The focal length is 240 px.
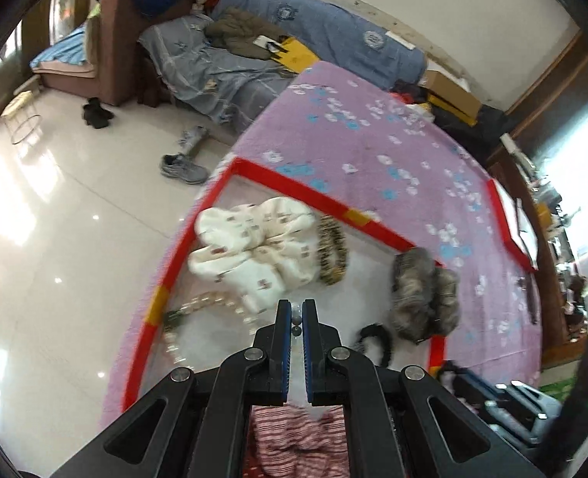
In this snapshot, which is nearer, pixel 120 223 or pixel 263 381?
pixel 263 381

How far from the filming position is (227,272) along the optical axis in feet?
0.43

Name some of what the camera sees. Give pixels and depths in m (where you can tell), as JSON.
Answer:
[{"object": "white scrunchie", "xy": [252, 241], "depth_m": 0.153}, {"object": "red-rimmed tray", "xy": [297, 187], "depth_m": 0.214}, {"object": "pearl bracelets", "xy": [206, 300]}, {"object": "grey scrunchie", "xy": [422, 292], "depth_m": 0.180}]

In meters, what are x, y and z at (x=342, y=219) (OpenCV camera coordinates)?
(0.048, -0.020, 0.231)

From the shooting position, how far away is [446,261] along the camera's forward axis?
300 millimetres

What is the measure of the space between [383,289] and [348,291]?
0.145ft

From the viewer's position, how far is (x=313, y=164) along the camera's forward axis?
277mm

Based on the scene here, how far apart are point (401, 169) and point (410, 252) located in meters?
0.23

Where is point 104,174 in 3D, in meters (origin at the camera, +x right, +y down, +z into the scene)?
(-1.005, -0.349, 0.931)

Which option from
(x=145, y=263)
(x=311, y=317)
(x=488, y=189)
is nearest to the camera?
(x=311, y=317)

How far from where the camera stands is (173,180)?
1.05 metres

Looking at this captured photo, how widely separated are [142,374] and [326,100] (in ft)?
1.45

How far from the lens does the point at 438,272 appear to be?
0.21 metres

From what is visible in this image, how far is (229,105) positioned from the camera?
1041 mm

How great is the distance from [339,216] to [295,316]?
13.6cm

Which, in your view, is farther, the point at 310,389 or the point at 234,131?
the point at 234,131

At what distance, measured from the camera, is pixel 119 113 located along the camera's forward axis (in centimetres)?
110.2

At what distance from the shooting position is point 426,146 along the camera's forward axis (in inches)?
17.75
